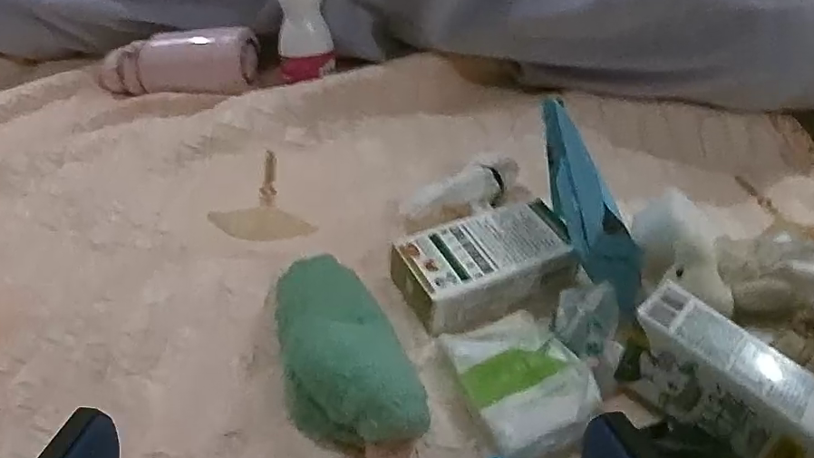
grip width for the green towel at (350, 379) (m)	0.052
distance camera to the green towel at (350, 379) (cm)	22.2
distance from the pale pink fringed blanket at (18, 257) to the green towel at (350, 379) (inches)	10.5
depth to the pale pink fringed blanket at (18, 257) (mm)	341
